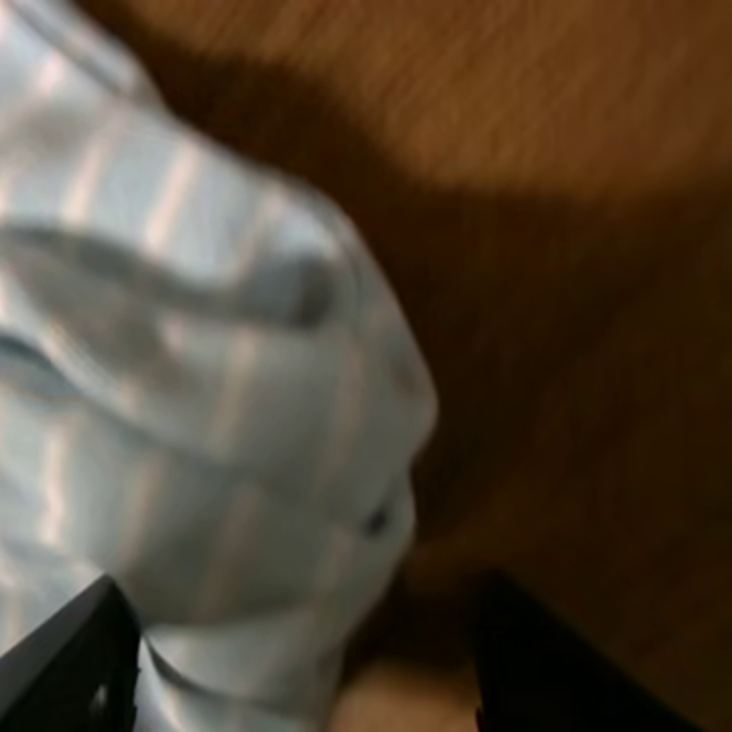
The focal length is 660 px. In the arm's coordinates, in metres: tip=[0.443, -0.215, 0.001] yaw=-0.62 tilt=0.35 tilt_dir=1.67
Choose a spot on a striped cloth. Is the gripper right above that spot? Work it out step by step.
Striped cloth: pixel (41, 367)
Where the gripper would land: (305, 601)
Offset right in the image ≈ -0.034 m
Offset up in the image ≈ 0.034 m
Image right, in the arm's axes = (cos(yaw), sin(yaw)) = (cos(-0.62), sin(-0.62)) = (0.814, -0.581)
Image up, in the arm's axes = (-sin(yaw), cos(yaw)) = (0.581, 0.814)
Move = offset right * image right + offset up * image up = -0.034 * (0.814, -0.581) + 0.034 * (0.581, 0.814) = (-0.008, 0.047) m
New position = tip + move = (0.443, -0.215) + (-0.008, 0.047) = (0.435, -0.168) m
Length of the move = sqrt((-0.008)^2 + 0.047^2) = 0.048 m
Lined up (within 0.02 m)? 0.048 >= 0.02, so no
